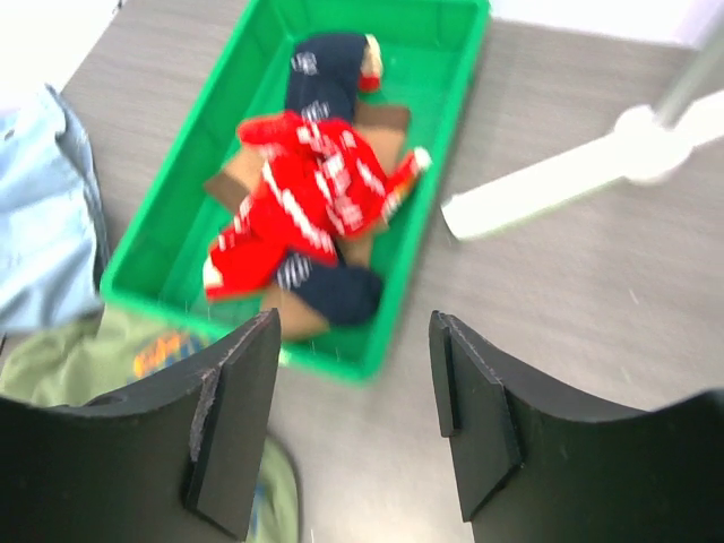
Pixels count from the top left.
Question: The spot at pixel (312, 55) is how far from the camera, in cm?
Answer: ~40.9 cm

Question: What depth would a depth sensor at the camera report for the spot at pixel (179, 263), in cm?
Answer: ~43.0 cm

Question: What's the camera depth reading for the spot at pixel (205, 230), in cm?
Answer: ~43.9 cm

